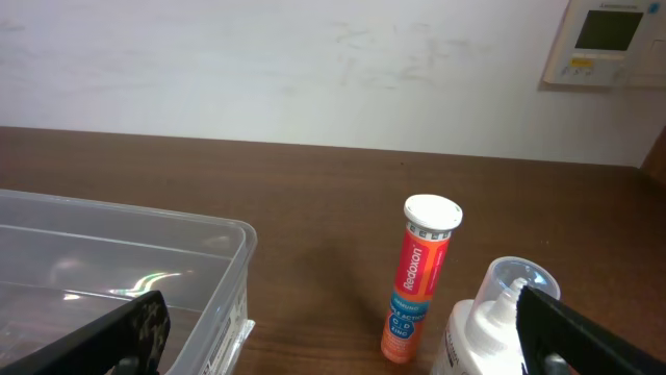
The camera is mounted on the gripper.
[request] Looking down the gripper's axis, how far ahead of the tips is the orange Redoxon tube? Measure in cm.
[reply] about 10.2 centimeters
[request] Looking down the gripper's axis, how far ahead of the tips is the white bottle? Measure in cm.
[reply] about 4.5 centimeters
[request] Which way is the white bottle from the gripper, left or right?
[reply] right
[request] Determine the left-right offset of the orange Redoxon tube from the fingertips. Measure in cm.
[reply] 6.0 centimeters right
